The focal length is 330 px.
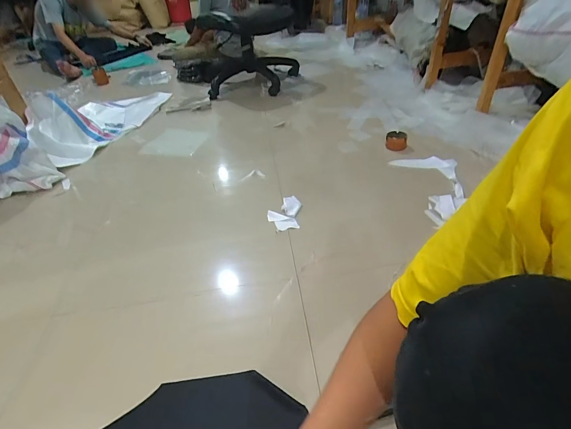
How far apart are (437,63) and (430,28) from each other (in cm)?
29.5

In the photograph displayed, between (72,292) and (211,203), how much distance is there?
1.559ft

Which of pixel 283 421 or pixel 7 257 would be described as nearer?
pixel 283 421

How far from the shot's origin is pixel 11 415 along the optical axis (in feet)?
2.014

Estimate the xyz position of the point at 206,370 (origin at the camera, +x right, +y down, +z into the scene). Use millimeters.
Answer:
(-159, 312, 664)

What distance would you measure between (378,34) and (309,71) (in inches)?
30.64

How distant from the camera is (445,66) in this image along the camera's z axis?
5.385 feet

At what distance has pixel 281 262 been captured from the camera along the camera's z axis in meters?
0.880

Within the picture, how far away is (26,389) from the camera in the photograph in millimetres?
647

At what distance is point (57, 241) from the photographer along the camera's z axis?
3.303ft

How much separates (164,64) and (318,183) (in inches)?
62.45

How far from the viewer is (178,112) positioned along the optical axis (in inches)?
63.98

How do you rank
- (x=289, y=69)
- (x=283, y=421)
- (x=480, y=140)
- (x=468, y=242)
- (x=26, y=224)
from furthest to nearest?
(x=289, y=69) > (x=480, y=140) > (x=26, y=224) > (x=283, y=421) > (x=468, y=242)

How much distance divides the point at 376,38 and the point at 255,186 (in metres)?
1.936

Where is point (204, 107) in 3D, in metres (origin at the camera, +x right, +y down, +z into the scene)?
(-0.407, -0.536, 1.660)

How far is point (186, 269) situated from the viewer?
0.874 metres

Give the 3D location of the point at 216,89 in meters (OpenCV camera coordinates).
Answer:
(-0.365, -0.658, 1.748)

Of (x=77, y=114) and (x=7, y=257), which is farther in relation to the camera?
(x=77, y=114)

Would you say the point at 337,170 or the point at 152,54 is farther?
the point at 152,54

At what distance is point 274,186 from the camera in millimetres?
1176

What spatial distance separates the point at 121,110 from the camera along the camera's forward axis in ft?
5.189

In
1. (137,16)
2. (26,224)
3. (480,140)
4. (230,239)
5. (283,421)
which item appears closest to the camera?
(283,421)

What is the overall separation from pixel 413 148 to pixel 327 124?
0.386 m
